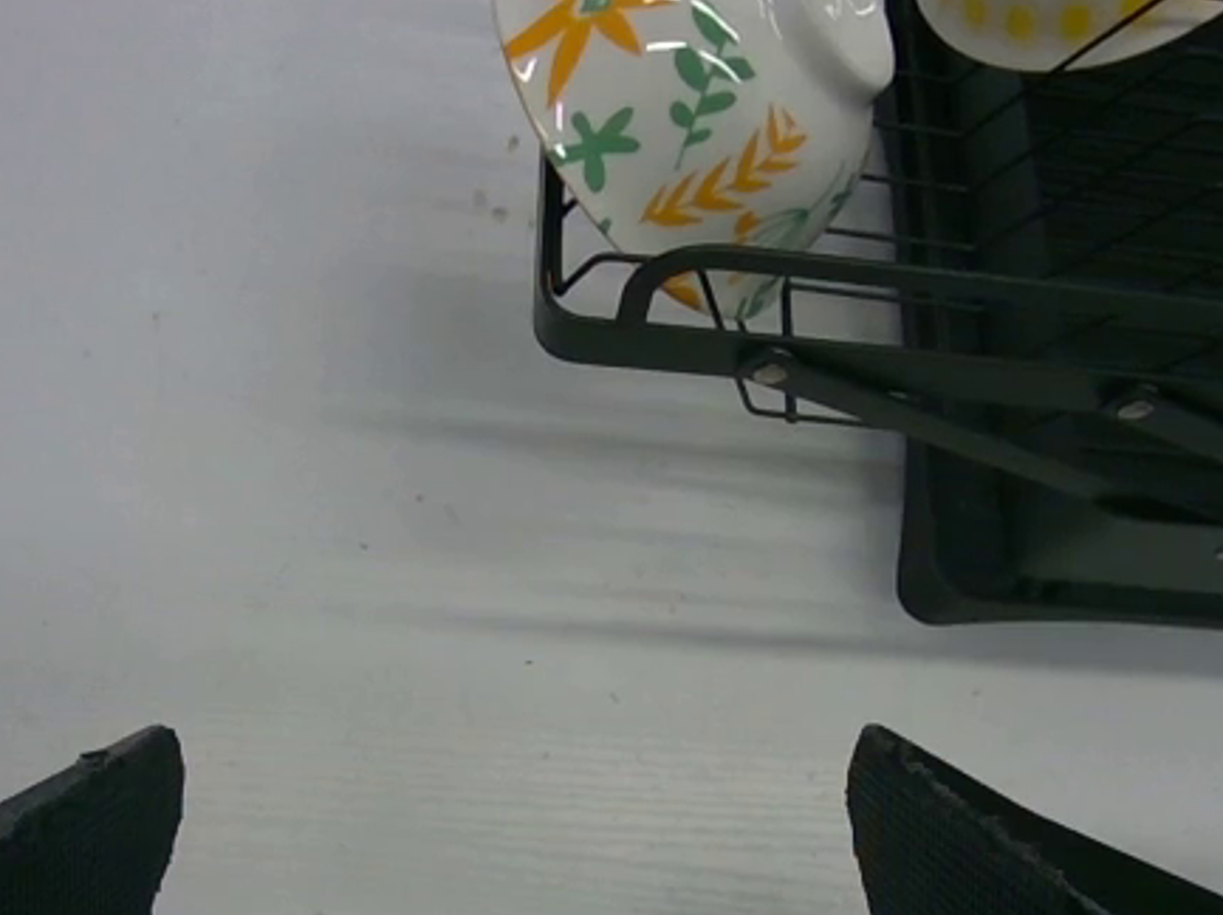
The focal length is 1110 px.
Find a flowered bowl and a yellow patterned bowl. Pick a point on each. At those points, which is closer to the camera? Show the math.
Flowered bowl: at (699, 80), depth ≈ 23.8 cm
Yellow patterned bowl: at (1012, 1), depth ≈ 32.8 cm
Compare the depths: 23.8 < 32.8
Answer: flowered bowl
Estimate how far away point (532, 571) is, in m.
0.407
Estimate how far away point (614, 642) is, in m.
0.403
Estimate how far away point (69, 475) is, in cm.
39.6
